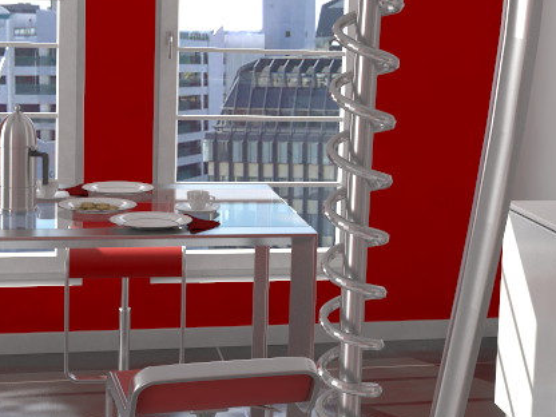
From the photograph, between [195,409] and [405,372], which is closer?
[195,409]

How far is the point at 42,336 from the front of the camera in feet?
17.6

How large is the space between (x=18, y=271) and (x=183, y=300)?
5.11 ft

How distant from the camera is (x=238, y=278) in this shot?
18.2 ft

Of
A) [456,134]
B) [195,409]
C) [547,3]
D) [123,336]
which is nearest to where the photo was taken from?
[195,409]

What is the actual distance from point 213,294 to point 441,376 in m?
5.07

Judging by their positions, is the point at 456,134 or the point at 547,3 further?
the point at 456,134

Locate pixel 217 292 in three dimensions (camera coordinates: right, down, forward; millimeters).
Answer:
(-274, 379, 5496)

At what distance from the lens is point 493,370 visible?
17.2 ft

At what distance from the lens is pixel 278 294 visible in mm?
5552

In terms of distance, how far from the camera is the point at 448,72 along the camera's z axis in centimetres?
550

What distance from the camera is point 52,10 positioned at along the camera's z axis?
5.26m

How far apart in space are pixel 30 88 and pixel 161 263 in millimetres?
1575

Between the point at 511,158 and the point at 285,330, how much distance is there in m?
5.21

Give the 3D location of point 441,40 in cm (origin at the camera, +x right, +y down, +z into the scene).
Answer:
(76, -78, 547)

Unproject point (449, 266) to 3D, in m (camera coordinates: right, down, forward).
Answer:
(0.83, 0.28, 5.68)

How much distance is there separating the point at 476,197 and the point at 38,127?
200 inches

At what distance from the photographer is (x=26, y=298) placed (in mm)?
5351

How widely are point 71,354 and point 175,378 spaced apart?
303 cm

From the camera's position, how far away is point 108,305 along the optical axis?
5420 millimetres

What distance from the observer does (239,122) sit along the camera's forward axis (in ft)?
18.0

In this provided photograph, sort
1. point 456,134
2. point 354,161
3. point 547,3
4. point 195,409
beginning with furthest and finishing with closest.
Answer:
point 456,134 > point 547,3 > point 195,409 > point 354,161

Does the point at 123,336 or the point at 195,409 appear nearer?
the point at 195,409
